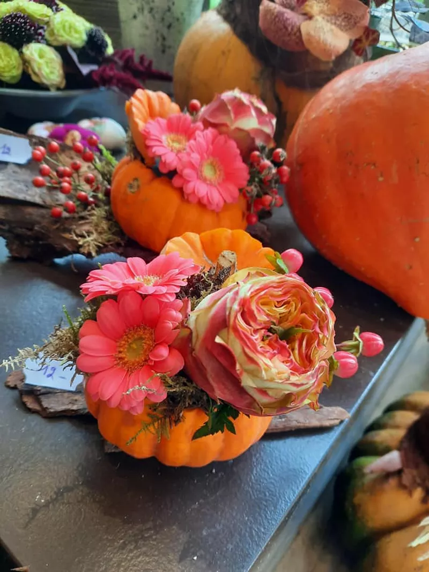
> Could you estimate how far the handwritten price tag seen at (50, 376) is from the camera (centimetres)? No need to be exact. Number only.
48
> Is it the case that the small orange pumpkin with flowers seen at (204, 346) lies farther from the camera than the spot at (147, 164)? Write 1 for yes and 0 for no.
0
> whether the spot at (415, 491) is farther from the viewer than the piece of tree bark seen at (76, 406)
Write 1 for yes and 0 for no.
1
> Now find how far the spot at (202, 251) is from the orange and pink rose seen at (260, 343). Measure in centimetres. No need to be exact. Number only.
12
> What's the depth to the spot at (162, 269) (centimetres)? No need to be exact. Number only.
40
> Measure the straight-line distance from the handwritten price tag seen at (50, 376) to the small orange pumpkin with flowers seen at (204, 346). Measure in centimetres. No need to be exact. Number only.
16
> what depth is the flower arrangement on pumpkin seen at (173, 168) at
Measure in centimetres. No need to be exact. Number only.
55
